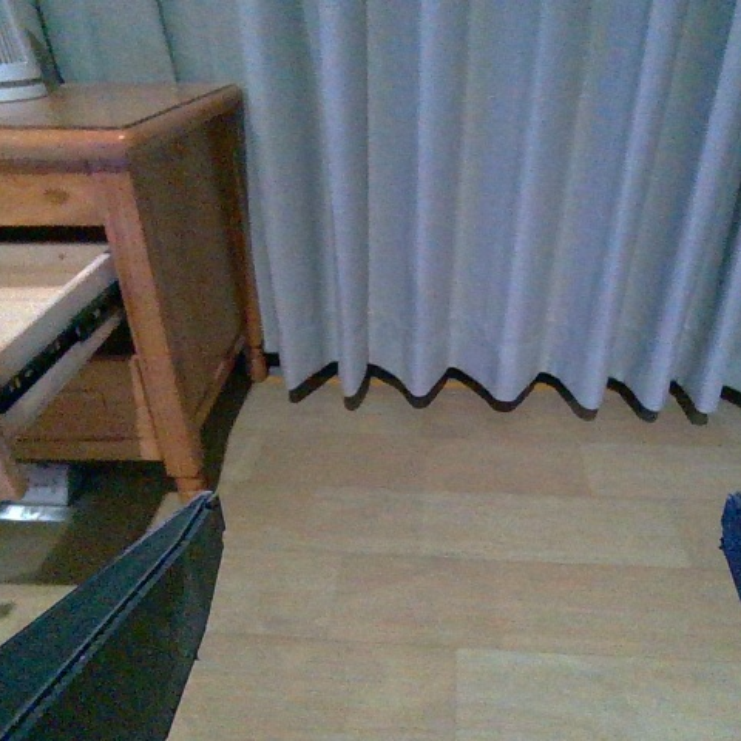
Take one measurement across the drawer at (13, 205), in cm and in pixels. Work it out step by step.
Real size ≈ 5.1 cm
Edges: (13, 173), (13, 226)
Apparent size = 226 - 173 = 53 px
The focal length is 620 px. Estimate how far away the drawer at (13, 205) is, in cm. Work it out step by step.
Depth = focal length × real size / apparent size = 620 × 5.1 / 53 = 59.7 cm
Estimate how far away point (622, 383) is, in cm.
115.5
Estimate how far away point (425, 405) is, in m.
1.096
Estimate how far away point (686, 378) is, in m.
1.043
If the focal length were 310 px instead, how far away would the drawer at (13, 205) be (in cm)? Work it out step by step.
Depth = focal length × real size / apparent size = 310 × 5.1 / 53 = 29.8 cm
